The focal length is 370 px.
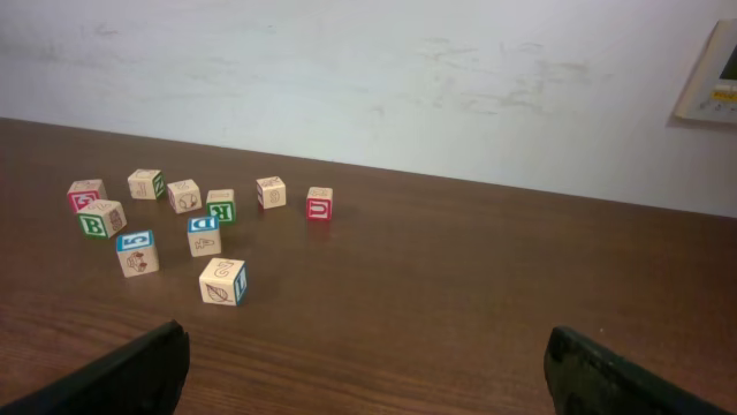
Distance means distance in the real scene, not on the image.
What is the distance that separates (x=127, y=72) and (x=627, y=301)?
79.1cm

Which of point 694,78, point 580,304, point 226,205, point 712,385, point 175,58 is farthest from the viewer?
point 175,58

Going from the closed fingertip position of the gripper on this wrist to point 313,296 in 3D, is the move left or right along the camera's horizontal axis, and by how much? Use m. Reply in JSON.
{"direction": "left", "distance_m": 0.049}

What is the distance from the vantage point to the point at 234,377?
27.4cm

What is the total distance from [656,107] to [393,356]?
1.730 feet

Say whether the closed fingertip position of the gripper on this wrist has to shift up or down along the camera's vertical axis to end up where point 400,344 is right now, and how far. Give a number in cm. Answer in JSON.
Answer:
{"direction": "down", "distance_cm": 8.0}

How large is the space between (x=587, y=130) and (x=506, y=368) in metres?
0.422

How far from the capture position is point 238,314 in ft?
1.076

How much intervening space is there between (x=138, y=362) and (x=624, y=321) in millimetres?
418

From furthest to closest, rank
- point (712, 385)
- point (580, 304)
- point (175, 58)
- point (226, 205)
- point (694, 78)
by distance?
point (175, 58) > point (694, 78) > point (226, 205) > point (580, 304) > point (712, 385)

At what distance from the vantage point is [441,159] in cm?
62.0

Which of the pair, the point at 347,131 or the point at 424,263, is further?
the point at 347,131

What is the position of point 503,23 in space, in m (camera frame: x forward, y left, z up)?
(0.511, -0.191, 0.251)

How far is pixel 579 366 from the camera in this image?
0.081 meters

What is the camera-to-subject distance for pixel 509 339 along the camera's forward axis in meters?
0.326

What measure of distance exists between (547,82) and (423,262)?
1.101 ft

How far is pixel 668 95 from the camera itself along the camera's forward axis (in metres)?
0.521

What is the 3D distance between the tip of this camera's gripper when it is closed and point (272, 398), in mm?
205

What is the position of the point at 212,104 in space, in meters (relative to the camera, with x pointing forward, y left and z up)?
(0.634, 0.260, 0.173)

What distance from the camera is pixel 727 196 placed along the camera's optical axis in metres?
0.575

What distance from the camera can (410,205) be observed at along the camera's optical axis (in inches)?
20.83

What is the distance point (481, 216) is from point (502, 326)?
20.7 cm

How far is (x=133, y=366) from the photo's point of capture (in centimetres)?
7.3

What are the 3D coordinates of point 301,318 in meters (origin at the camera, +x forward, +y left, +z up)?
(0.328, 0.056, -0.099)

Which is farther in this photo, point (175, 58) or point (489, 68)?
point (175, 58)

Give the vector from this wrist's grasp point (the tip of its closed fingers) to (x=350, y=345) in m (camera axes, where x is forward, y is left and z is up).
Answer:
(0.212, 0.012, -0.079)

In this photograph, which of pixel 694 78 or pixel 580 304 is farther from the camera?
pixel 694 78
